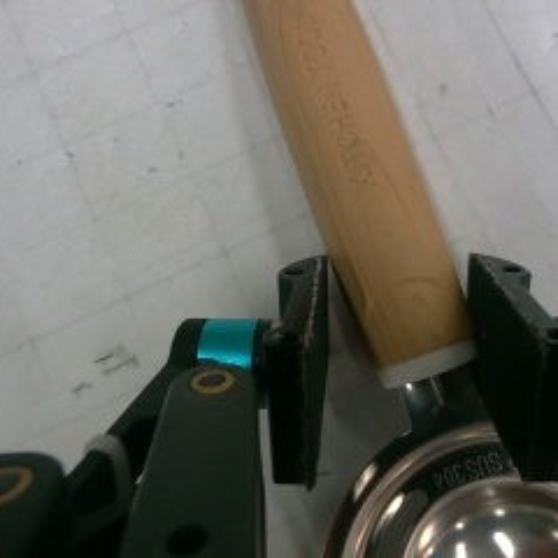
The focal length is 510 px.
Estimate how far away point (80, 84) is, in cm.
11.7
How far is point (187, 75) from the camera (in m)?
0.117
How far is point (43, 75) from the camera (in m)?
0.118
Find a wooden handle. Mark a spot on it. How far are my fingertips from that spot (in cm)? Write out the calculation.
Where the fingertips would meet: pixel (385, 308), depth ≈ 11.2 cm
Wooden handle: pixel (331, 98), depth ≈ 9.8 cm
Forward = object depth − fingertip depth = 9.8 − 11.2 = -1.4 cm
Right of the fingertips ≈ -1.2 cm
Down from the fingertips ≈ -4.2 cm
Distance = √(forward² + right² + down²) = √((-1.4)² + (-1.2)² + (-4.2)²) = 4.6 cm
